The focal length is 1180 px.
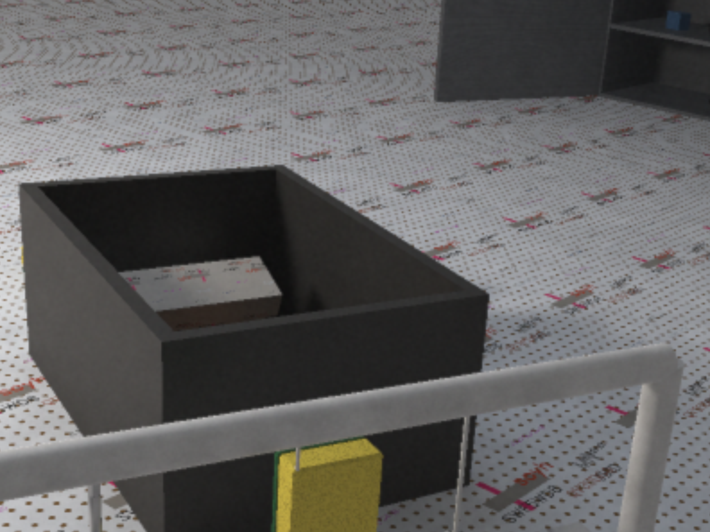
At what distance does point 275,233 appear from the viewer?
1.217m

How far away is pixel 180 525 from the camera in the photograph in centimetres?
83.6

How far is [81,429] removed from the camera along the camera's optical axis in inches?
39.61

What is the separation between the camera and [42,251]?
104.8 cm

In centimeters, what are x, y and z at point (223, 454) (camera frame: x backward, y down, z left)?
(-62.1, 9.9, 6.9)

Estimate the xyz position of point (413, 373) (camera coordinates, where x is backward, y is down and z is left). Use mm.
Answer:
(-890, 82, -44)

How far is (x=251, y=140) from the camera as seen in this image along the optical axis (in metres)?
1.987

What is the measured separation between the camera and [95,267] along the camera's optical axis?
904mm

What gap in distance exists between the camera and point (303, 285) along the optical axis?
1.169m

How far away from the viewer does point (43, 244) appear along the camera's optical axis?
1038mm

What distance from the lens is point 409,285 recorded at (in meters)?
0.982
